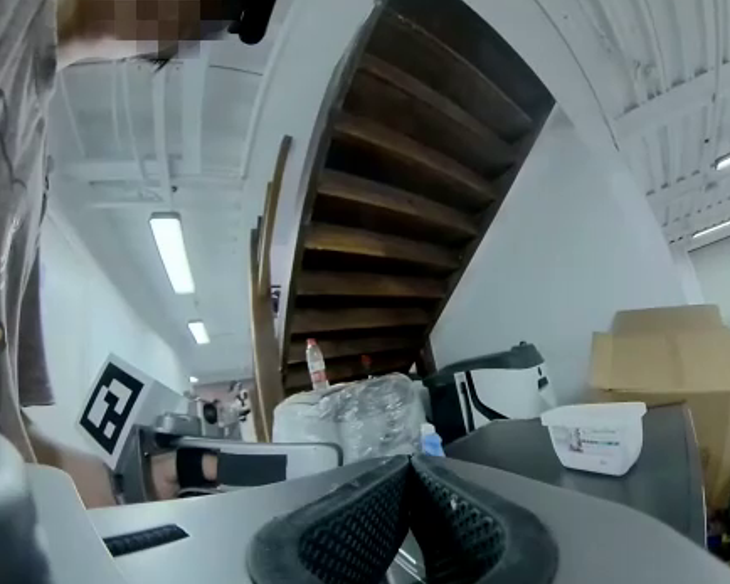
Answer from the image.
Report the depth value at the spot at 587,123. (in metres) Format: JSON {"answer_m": 1.12}
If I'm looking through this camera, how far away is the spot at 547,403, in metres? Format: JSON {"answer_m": 1.04}
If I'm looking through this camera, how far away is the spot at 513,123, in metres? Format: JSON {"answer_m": 1.29}
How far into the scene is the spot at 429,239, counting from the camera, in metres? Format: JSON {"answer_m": 1.68}
